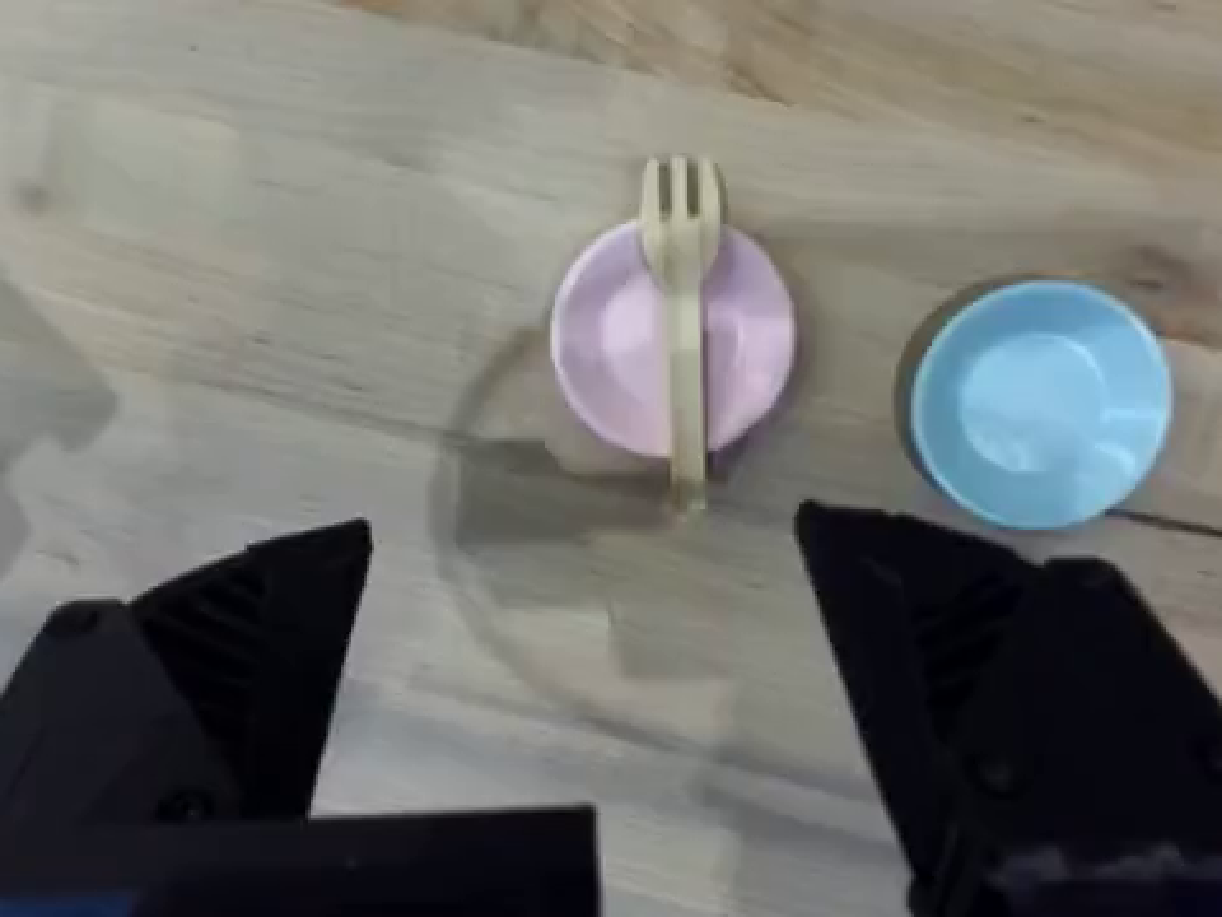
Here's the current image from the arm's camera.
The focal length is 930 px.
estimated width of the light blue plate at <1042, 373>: 0.078 meters
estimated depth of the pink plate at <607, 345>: 0.310 meters
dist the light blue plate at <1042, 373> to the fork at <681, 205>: 0.128 meters
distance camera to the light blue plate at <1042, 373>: 0.298 meters
